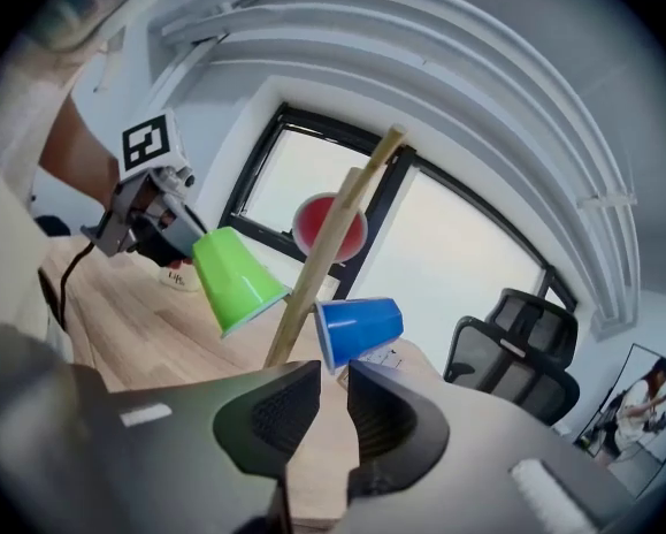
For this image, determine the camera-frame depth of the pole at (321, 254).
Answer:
137 mm.
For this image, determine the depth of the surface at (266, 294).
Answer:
120 mm.
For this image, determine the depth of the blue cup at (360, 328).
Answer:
136 mm.
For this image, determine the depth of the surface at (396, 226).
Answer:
1083 mm.
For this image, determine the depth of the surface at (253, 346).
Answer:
349 mm.
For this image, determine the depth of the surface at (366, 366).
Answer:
93 mm.
